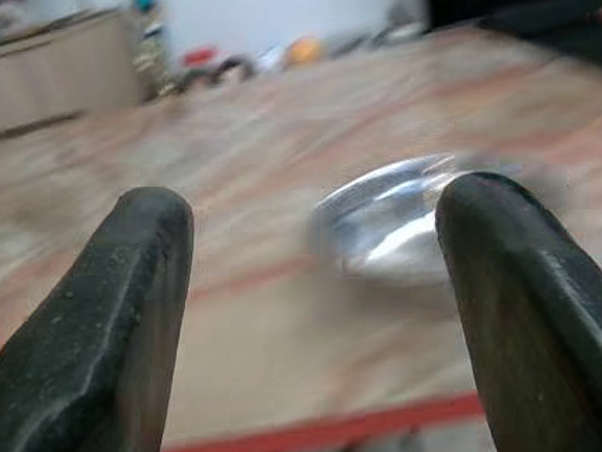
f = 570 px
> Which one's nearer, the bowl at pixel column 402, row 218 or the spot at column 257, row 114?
I'd say the bowl at pixel column 402, row 218.
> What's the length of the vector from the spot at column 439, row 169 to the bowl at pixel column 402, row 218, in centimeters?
~4.2 cm
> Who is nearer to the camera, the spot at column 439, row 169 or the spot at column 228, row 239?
Going with the spot at column 439, row 169.
